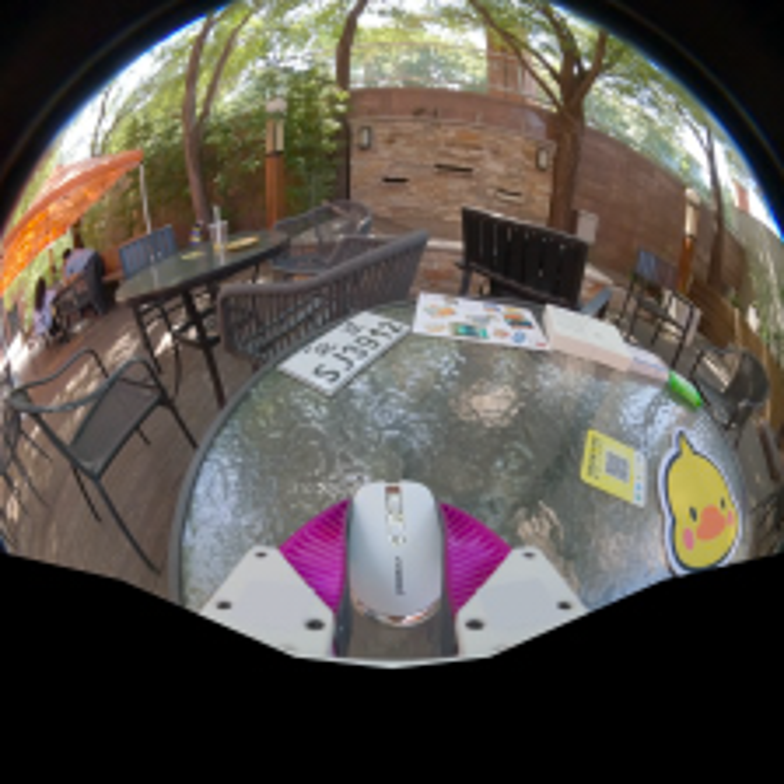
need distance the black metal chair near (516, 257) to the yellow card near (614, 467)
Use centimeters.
Close to 83.8 centimeters.
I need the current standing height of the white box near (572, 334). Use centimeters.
It's 3.0 centimeters tall.
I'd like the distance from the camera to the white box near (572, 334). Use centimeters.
I'd say 40.4 centimeters.
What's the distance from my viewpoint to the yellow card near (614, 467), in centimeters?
It's 24.8 centimeters away.
